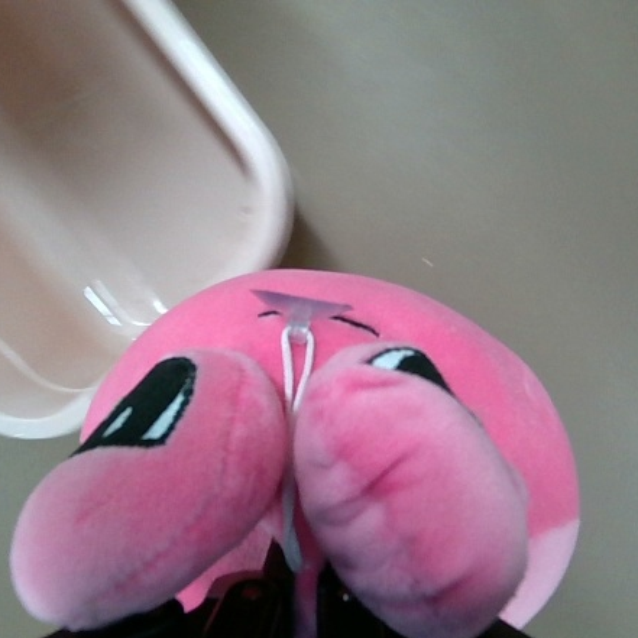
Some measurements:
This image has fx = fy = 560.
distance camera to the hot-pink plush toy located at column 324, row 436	0.11 m
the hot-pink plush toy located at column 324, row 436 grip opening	0.08 m
